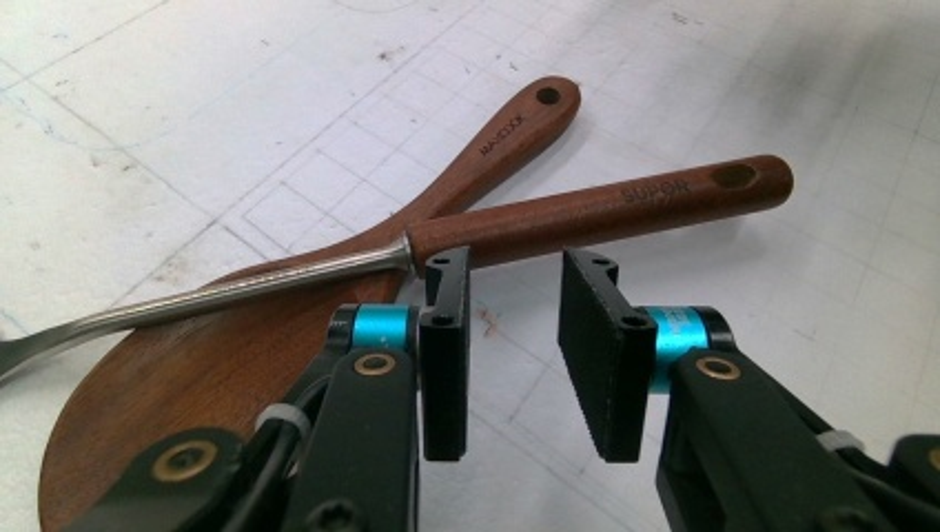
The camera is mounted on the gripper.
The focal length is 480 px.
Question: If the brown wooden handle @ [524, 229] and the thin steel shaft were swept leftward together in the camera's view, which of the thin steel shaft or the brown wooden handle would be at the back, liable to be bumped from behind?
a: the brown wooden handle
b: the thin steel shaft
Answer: a

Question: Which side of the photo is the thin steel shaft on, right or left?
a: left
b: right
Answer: a

